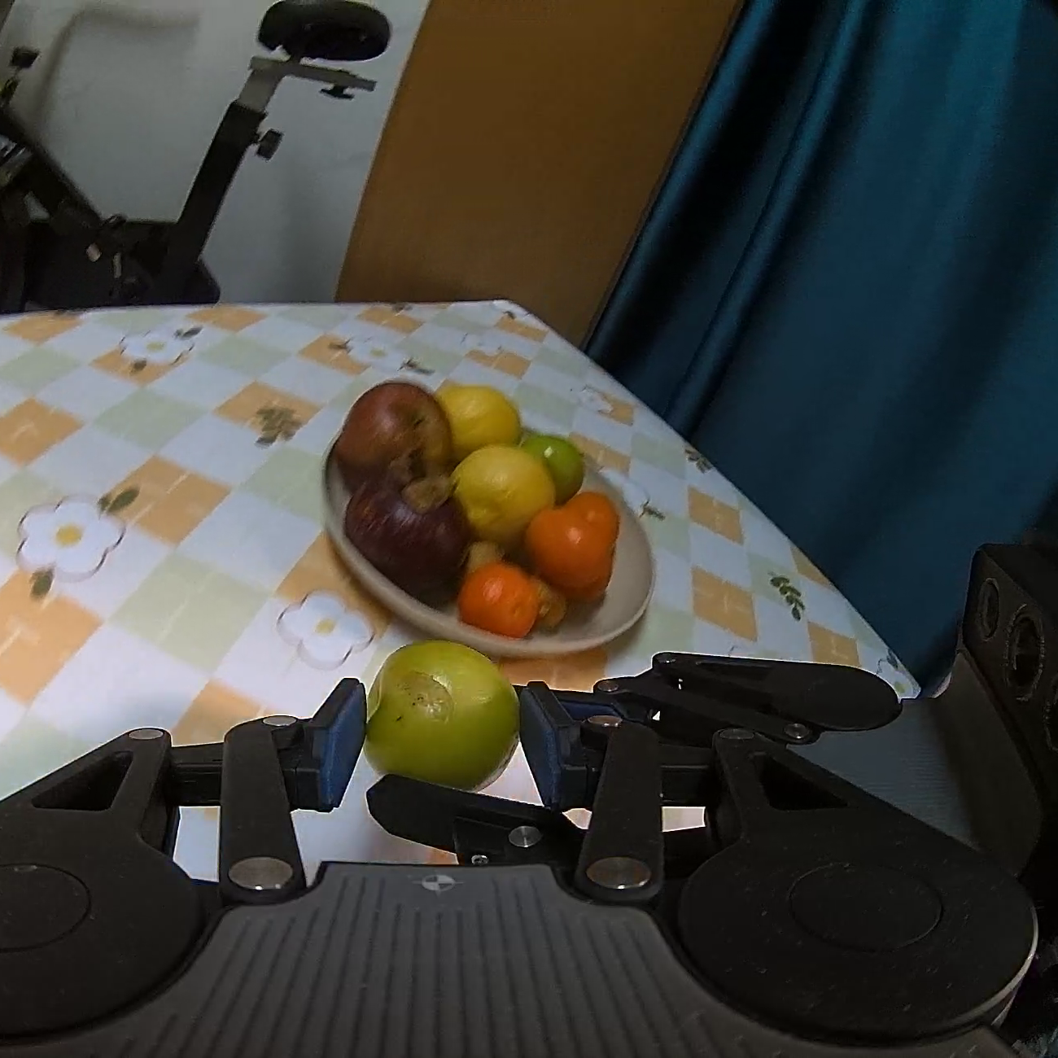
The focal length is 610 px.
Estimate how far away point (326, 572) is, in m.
0.299
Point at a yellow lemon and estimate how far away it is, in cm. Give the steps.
Location: (503, 487)
Endpoints: (466, 458), (531, 519)
Size in the image = √((531 − 466)² + (519 − 458)²) = 89 px
True size ≈ 4.6 cm
Depth = focal length × true size ÷ size in the image = 610 × 4.6 ÷ 89 = 31.5 cm
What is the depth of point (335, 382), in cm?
43.6
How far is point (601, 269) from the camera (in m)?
0.665
